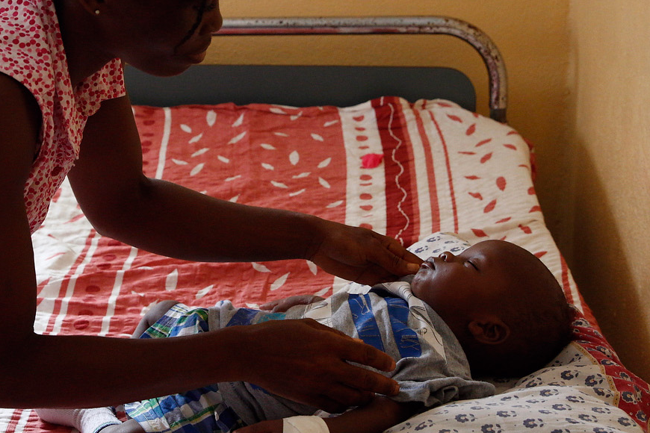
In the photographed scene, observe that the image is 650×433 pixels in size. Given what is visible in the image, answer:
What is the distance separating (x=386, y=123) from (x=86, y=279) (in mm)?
885

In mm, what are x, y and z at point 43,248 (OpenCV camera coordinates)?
(-550, 64, 2142)

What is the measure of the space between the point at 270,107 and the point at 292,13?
321 mm

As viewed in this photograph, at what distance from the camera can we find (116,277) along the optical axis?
6.79 ft

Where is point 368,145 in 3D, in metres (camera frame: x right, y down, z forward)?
(0.10, -0.16, 2.54)

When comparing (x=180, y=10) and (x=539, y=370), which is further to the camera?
(x=539, y=370)

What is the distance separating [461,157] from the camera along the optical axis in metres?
2.50

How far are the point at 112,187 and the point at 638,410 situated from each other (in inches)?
30.3

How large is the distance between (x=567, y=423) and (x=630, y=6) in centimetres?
111

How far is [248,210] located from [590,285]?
1.23 metres

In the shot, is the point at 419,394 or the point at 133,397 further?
the point at 419,394

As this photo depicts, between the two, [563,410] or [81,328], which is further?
[81,328]

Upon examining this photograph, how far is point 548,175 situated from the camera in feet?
9.88

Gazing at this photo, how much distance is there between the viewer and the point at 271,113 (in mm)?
2657

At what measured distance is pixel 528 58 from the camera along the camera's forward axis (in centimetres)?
290

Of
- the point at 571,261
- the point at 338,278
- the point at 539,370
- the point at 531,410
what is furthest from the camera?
the point at 571,261

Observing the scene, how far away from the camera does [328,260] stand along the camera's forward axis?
5.42 feet

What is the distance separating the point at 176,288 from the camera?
2.06 m

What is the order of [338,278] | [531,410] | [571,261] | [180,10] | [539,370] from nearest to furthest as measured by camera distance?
[180,10]
[531,410]
[539,370]
[338,278]
[571,261]

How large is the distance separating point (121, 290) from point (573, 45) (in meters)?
1.39

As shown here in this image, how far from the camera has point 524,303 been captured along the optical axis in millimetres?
1764

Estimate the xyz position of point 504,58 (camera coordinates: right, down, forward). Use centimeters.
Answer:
(45, -40, 290)

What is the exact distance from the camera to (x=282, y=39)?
9.50 feet
